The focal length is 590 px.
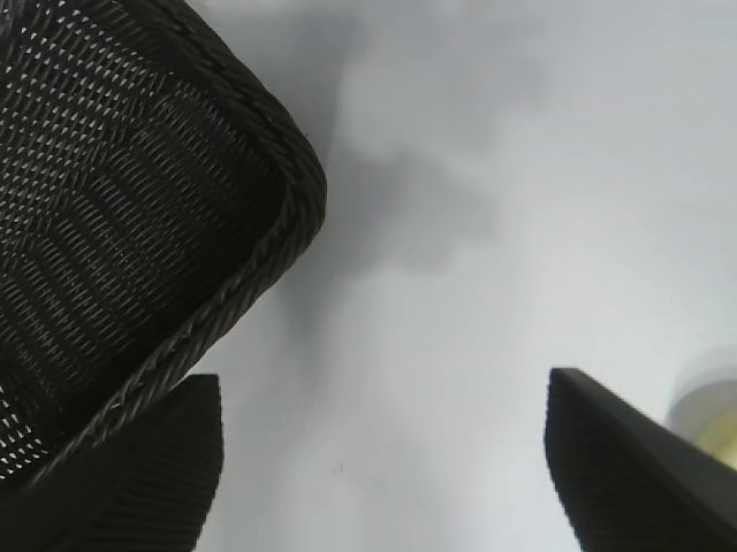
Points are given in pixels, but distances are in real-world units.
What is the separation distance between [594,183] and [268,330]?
197 mm

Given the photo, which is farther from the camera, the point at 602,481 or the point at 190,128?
the point at 190,128

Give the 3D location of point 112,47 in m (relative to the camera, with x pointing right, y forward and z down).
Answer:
(-0.148, 0.341, -0.123)

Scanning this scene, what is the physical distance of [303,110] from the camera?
34.9 cm

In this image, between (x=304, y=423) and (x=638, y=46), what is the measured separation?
0.896 ft

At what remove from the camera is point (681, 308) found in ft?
0.95

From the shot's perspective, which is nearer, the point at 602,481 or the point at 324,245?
the point at 602,481

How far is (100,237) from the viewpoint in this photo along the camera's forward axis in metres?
0.35

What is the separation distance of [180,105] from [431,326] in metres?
0.20

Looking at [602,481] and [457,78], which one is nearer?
[602,481]

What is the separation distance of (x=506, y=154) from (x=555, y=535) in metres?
0.20

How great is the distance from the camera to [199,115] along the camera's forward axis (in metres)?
0.35

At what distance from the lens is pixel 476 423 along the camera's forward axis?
31.2 cm

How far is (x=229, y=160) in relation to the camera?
1.120 ft

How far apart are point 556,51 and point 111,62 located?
0.826ft

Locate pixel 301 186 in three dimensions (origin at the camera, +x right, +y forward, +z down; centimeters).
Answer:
(-3.6, 29.5, -3.8)

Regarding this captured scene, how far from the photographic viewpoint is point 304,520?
33.1 centimetres

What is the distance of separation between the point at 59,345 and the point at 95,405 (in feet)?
0.14

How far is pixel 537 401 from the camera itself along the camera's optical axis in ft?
1.00

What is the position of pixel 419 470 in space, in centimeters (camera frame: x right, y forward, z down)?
(2.5, 31.9, 11.2)

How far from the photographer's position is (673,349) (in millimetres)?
289
